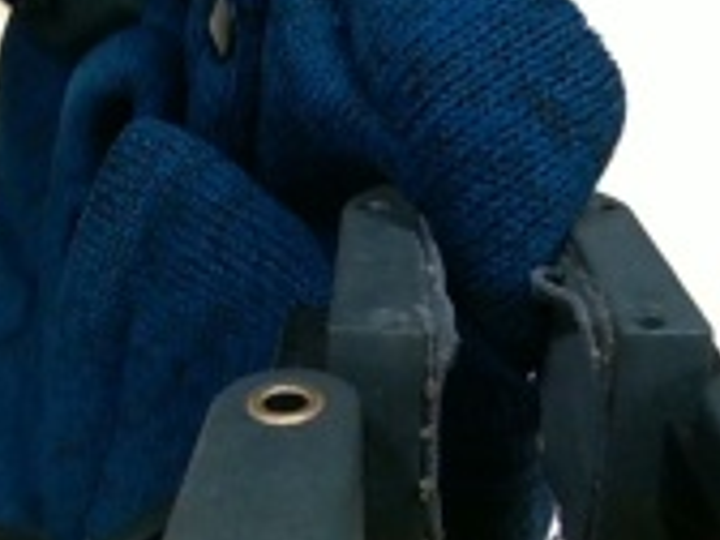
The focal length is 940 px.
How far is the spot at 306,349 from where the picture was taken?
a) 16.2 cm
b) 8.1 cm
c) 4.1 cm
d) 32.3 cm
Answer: b) 8.1 cm
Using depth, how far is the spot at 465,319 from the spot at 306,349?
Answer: 1.9 cm
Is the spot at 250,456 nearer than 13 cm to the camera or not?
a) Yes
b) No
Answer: a) Yes
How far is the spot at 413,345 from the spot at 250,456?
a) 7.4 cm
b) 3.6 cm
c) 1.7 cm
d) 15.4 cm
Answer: c) 1.7 cm
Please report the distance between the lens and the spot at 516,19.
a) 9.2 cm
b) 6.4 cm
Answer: a) 9.2 cm
